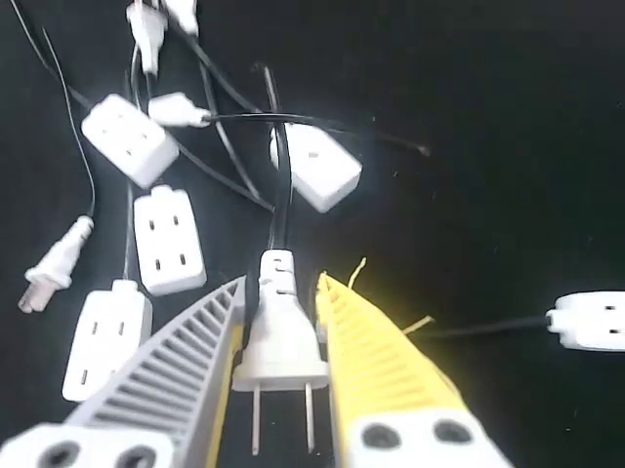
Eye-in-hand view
what is distance of the loose plug near (53, 268) to the camera -> About 0.207 m.
For the sockets near (169, 240) and the white plug near (284, 353), how much farther from the camera is the first? -> About 0.092 m.
I'd like to know the distance between the sockets near (169, 240) and the white plug near (284, 353). -> About 0.113 m.
Point (436, 345) and point (101, 367): which one is nearer to the camera? -> Point (101, 367).
Does the camera see point (464, 437) at a greater distance than point (587, 277)? -> No.
how far point (587, 277) from point (101, 367) -> About 0.251 m.
